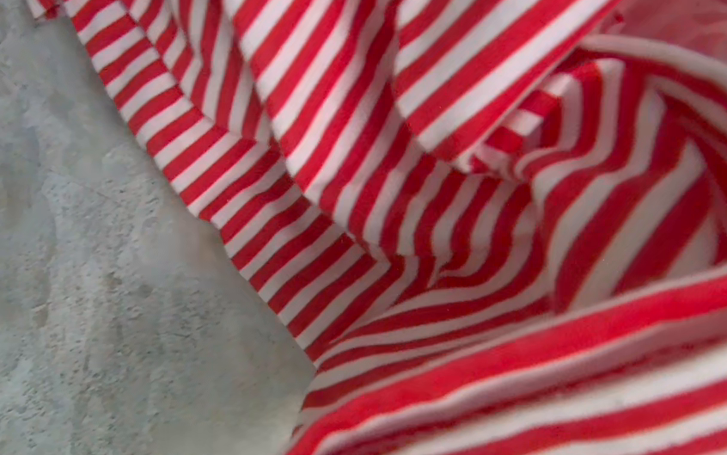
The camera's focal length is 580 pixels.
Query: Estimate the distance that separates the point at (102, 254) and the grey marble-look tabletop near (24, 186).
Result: About 4.2 cm.
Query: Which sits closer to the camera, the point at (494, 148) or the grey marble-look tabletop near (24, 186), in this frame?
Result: The point at (494, 148).
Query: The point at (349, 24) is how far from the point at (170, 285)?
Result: About 10.7 cm.
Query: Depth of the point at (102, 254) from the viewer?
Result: About 20.7 cm.
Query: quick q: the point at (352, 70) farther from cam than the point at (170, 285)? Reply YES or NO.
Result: NO.
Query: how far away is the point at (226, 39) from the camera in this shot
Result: About 16.8 cm.
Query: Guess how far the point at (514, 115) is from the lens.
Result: About 14.9 cm.
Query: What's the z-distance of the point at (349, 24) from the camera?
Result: About 15.8 cm.
